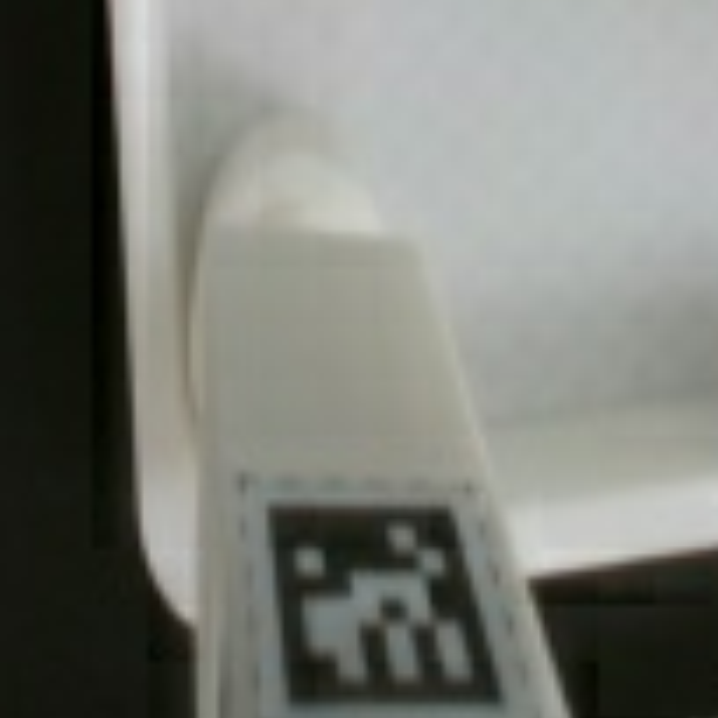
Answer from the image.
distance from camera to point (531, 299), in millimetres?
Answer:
202 millimeters
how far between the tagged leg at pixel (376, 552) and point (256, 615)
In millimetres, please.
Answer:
14 millimeters
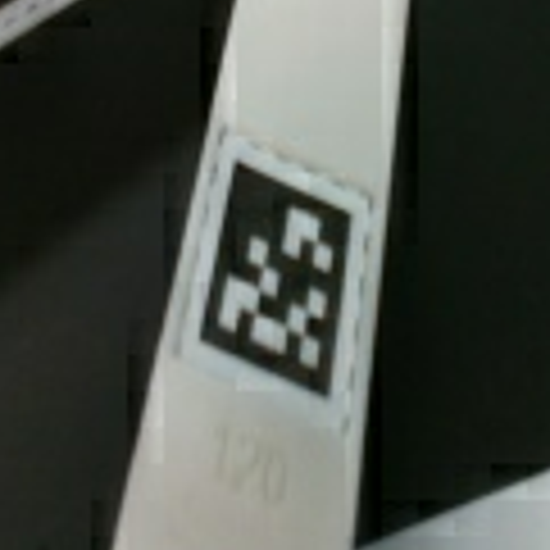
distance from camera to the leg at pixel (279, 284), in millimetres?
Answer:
109 millimeters
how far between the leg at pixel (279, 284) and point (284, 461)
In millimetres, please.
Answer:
16 millimeters
